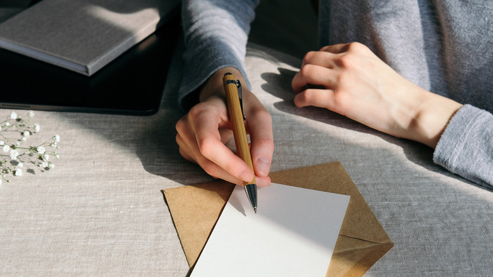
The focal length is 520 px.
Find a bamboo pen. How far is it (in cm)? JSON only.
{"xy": [240, 131], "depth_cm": 43.0}
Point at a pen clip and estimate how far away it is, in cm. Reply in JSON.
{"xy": [240, 97], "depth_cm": 46.3}
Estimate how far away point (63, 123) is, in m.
0.50
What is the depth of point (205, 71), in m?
0.52
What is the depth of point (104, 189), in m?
0.43
